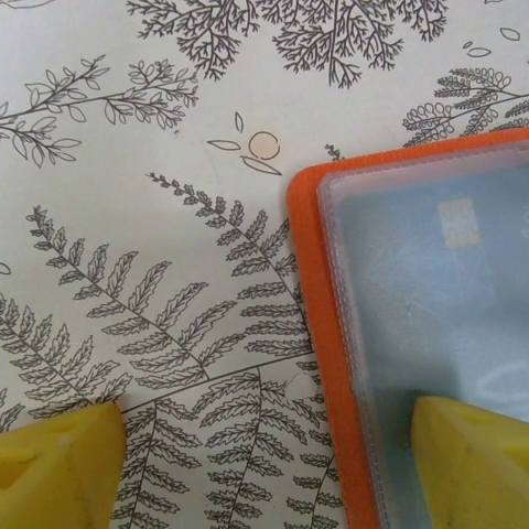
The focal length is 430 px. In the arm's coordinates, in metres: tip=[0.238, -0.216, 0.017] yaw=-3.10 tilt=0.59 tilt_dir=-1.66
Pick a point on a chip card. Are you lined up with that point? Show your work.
Chip card: at (465, 220)
Where the gripper would land: (265, 417)
Error right in the image ≈ 0.046 m
Error up in the image ≈ 0.044 m
Image right, in the arm's axes = (cos(yaw), sin(yaw)) = (cos(-3.10), sin(-3.10)) = (-0.999, -0.042)
Image up, in the arm's axes = (-sin(yaw), cos(yaw)) = (0.042, -0.999)
Move = error right × image right + error up × image up = 0.046 × (-0.999, -0.042) + 0.044 × (0.042, -0.999) = (-0.044, -0.046) m
New position = tip + move = (0.238, -0.216) + (-0.044, -0.046) = (0.194, -0.262) m
Distance to move = √((-0.044)² + (-0.046)²) = 0.064 m
Lined up (within 0.02 m)? 0.064 ≥ 0.02, so no
